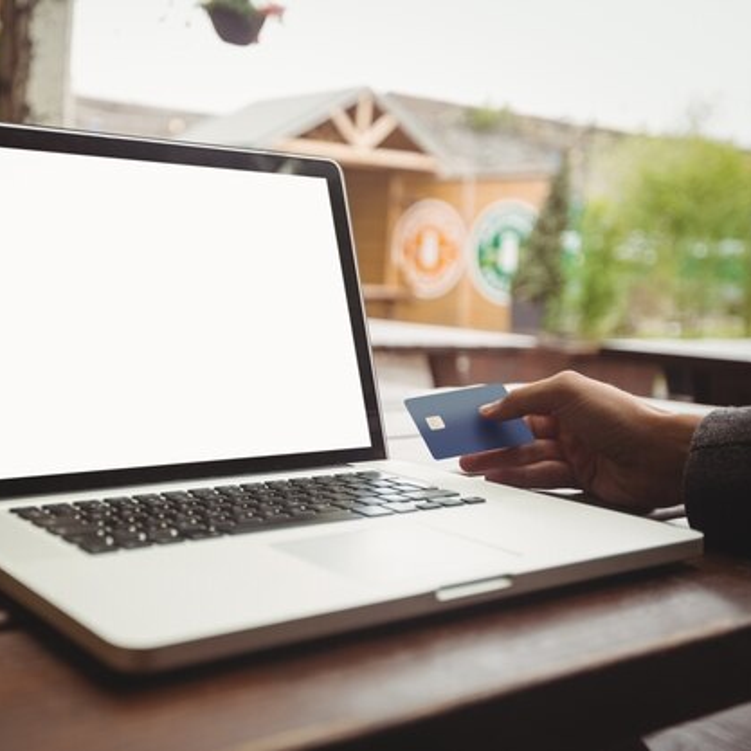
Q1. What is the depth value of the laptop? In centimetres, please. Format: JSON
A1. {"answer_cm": 90.8}

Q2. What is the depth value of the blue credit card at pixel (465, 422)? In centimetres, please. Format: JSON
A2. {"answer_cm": 96.3}

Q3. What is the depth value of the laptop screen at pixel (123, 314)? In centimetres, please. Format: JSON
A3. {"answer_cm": 90.5}

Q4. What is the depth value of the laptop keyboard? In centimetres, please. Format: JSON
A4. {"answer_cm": 80.9}

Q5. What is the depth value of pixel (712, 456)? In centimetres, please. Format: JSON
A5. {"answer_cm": 86.1}

